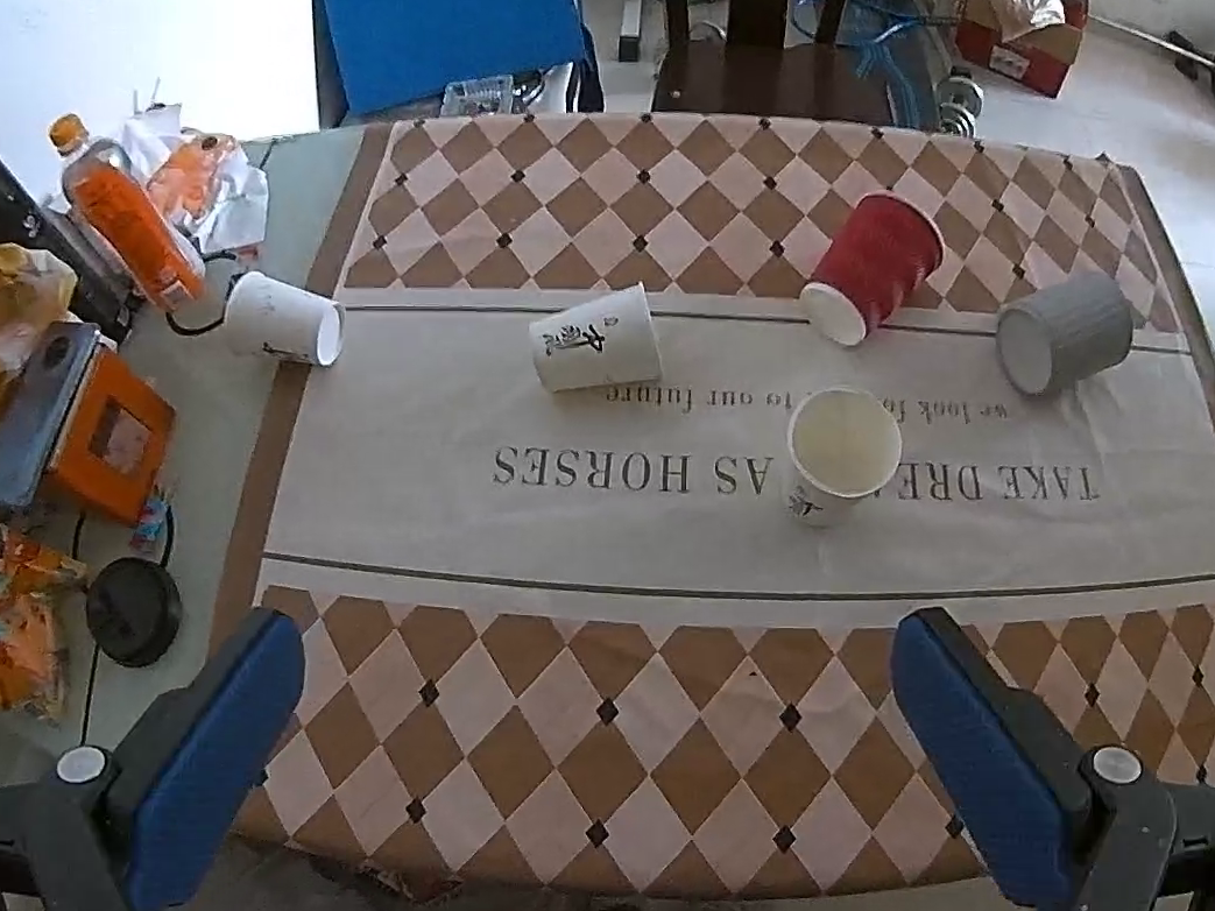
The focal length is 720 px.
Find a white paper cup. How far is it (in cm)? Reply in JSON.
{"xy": [604, 341], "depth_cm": 49.3}
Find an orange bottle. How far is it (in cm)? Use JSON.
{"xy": [106, 193], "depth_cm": 46.8}
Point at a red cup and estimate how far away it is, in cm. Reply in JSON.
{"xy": [889, 246], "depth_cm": 50.3}
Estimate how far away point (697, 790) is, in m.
0.402
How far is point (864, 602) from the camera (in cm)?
45.1
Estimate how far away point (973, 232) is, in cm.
59.7
